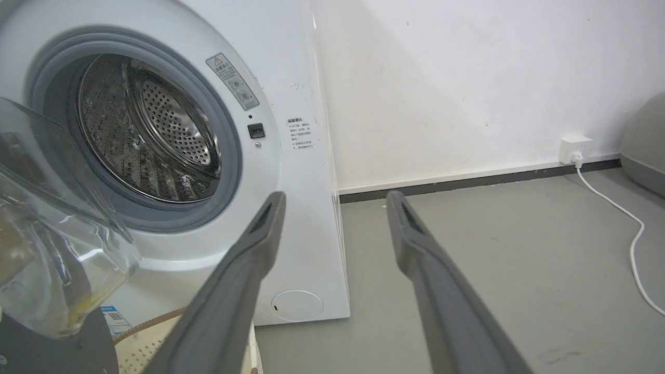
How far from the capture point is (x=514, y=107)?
855mm

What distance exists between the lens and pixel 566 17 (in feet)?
2.367

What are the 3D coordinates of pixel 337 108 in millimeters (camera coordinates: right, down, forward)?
(23, -256, 851)

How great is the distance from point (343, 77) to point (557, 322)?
0.824m

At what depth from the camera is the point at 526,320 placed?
0.536 metres

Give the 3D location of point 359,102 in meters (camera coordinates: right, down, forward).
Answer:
(0.096, -0.274, 0.842)

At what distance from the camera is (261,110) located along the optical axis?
1.215ft

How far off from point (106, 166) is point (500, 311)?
2.914ft

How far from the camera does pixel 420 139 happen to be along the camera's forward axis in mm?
908

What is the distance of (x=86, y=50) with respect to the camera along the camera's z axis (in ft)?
1.071

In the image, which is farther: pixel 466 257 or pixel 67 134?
pixel 466 257

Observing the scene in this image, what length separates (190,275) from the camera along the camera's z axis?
50.3cm

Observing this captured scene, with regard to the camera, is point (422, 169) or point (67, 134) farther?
point (422, 169)

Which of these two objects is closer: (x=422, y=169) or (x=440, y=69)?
(x=440, y=69)

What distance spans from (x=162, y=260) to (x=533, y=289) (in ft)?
2.748

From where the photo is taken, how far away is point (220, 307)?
0.206 ft

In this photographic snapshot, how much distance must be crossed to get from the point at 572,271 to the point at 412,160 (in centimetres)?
54.7

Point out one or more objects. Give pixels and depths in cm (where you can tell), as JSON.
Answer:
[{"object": "machine", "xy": [291, 172], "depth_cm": 39.8}, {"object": "white cord", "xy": [609, 199]}]
